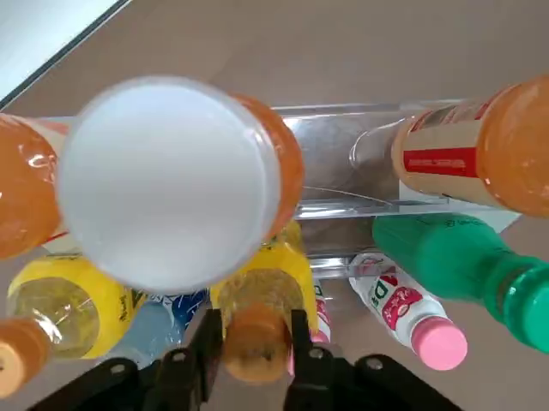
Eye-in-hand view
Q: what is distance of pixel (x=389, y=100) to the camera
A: Roughly 428 millimeters from the viewpoint.
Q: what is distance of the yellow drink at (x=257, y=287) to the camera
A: Roughly 167 millimeters from the viewpoint.
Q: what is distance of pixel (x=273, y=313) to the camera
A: Roughly 145 millimeters from the viewpoint.
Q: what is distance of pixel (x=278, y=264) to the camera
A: Roughly 185 millimeters from the viewpoint.
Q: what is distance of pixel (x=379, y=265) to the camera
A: Roughly 381 millimeters from the viewpoint.
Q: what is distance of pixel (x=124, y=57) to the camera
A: Roughly 415 millimeters from the viewpoint.
